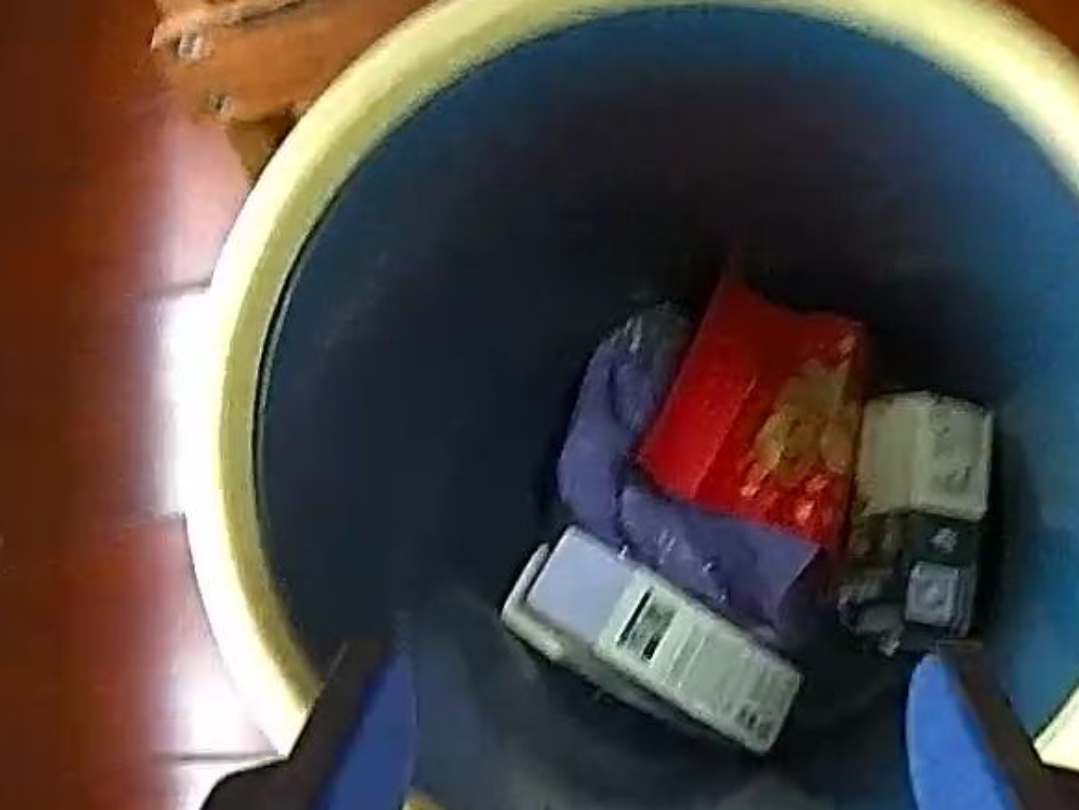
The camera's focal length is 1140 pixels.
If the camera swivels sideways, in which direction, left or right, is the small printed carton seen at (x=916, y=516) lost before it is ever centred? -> left
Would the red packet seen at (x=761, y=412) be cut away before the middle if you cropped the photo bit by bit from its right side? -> yes
